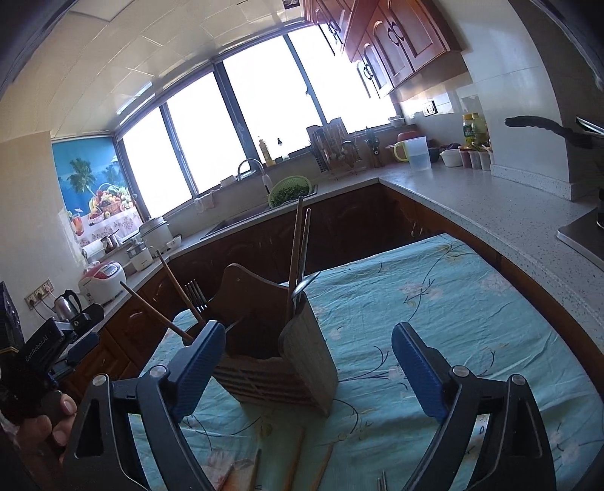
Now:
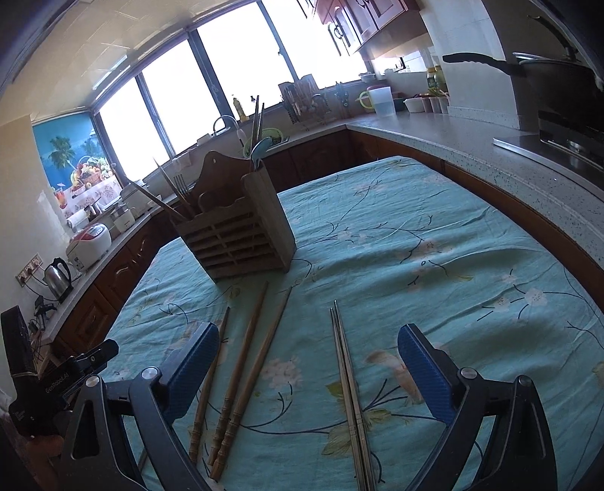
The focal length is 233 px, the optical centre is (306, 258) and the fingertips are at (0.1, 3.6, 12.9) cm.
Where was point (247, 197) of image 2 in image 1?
[286, 361]
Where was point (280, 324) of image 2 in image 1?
[321, 487]
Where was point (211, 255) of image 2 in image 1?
[237, 387]
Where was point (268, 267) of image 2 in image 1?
[305, 409]
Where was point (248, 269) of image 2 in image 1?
[281, 406]
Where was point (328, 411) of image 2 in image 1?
out of view
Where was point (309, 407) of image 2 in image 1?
out of view
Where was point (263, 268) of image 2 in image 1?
[299, 408]
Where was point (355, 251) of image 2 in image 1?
[409, 405]
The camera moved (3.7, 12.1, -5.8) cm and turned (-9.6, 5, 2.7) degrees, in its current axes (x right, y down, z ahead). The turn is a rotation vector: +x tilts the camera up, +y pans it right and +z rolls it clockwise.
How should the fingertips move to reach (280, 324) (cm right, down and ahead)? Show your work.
Match in image 1: (321, 487)
Lens distortion: too large to triangulate
Depth by eye ~ 23.2 cm
Right of the camera ~ -2.7 cm
Down from the camera ~ 6.8 cm
From the fingertips = (right, down, depth) - fingertips = (-2.7, 6.8, 23.2) - (0.1, 3.6, 12.9) = (-2.8, 3.2, 10.3) cm
If I closed now, would that point be between the fingertips? no
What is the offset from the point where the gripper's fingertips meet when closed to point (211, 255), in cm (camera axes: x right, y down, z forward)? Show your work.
Match in image 1: (237, 387)
Lens distortion: too large to triangulate
Depth by eye ~ 31.3 cm
Right of the camera ~ -13.6 cm
Down from the camera ~ -0.4 cm
From the fingertips = (right, down, depth) - fingertips = (-13.6, -0.4, 31.3) - (0.1, 3.6, 12.9) = (-13.7, -4.0, 18.4) cm
If I closed now, would that point be between the fingertips? no
